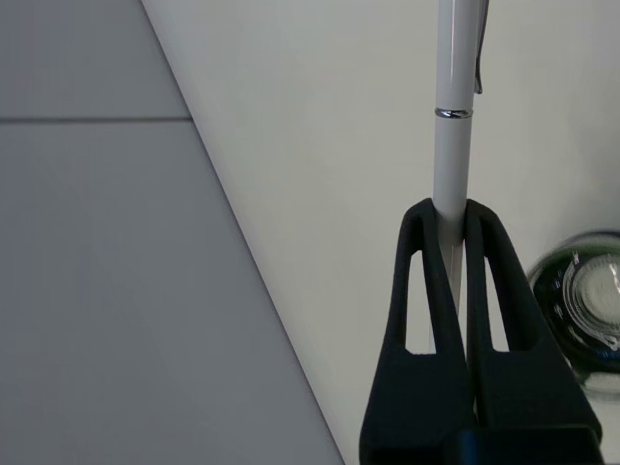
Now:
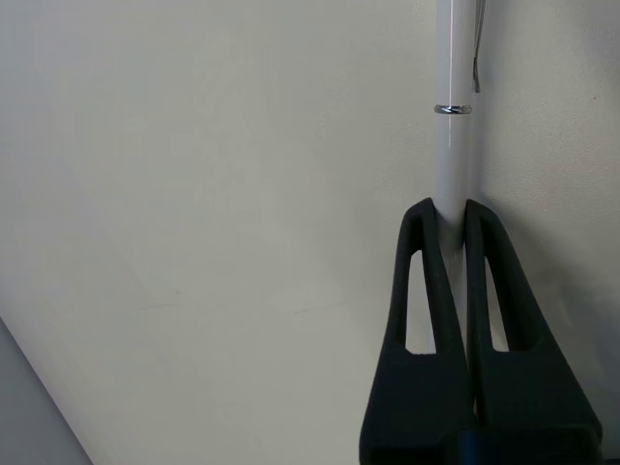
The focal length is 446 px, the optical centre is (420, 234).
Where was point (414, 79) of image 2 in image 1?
[518, 30]
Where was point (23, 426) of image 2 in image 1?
[233, 251]
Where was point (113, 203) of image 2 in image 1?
[323, 103]
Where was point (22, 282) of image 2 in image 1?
[244, 159]
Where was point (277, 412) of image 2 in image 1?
hidden
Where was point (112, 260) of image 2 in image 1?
[314, 140]
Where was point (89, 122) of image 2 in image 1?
[318, 53]
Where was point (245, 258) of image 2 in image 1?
[404, 134]
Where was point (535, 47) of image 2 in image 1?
[581, 14]
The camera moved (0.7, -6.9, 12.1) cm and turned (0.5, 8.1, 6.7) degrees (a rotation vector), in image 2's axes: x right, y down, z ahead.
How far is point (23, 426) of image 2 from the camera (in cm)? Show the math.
In image 1: (233, 251)
Lens distortion: small
Without the rotation = (233, 251) rotated by (-0.5, -8.1, -6.7) degrees = (157, 283)
Shift in y = 283 - 426 = -143 px
Pixels from centre = 283 - 234 = 49 px
Depth = (focal length * move down - pixels from centre * move ahead) / shift = (446 * (-6.9) - 49 * 12.1) / (-143) = (-3077.4 - 592.9) / (-143) = -3670.3 / (-143) = 25.7 cm
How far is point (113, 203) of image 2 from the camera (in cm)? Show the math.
In image 1: (323, 103)
Lens distortion: small
Without the rotation = (323, 103) rotated by (-0.5, -8.1, -6.7) degrees = (240, 118)
Shift in x = 240 - 113 = 127 px
Pixels from centre = 240 - 420 = -180 px
Depth = (focal length * move right - pixels from centre * move ahead) / shift = (446 * 0.7 - (-180) * 12.1) / 127 = (312.2 - (-2178)) / 127 = 2490.2 / 127 = 19.6 cm
